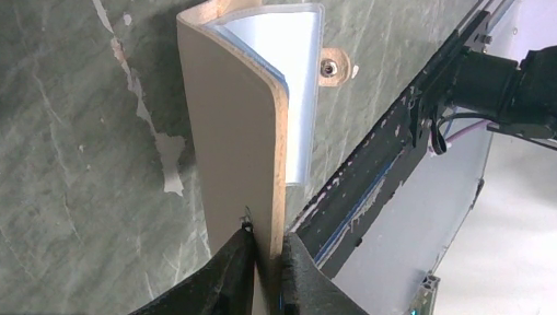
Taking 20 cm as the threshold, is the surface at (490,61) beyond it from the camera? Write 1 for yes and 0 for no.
1
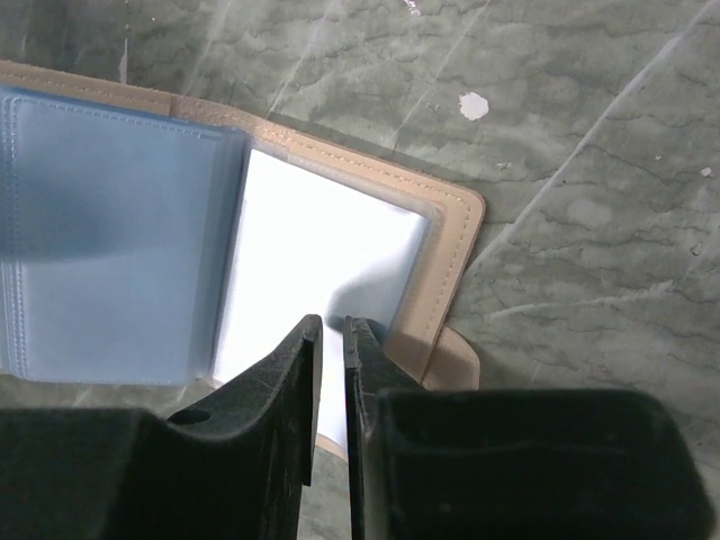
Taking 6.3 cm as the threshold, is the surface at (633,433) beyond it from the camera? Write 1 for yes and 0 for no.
0
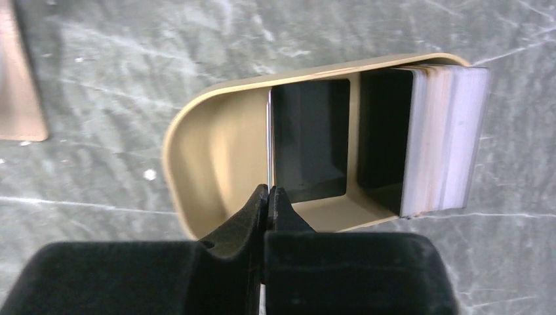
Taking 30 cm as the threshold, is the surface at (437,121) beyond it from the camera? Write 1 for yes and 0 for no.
0
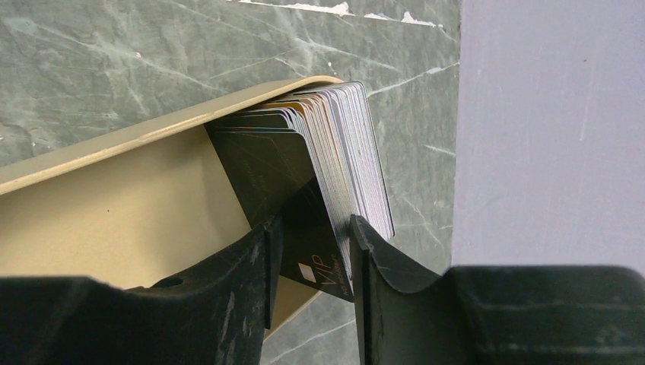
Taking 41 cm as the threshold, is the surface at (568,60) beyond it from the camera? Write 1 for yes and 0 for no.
0
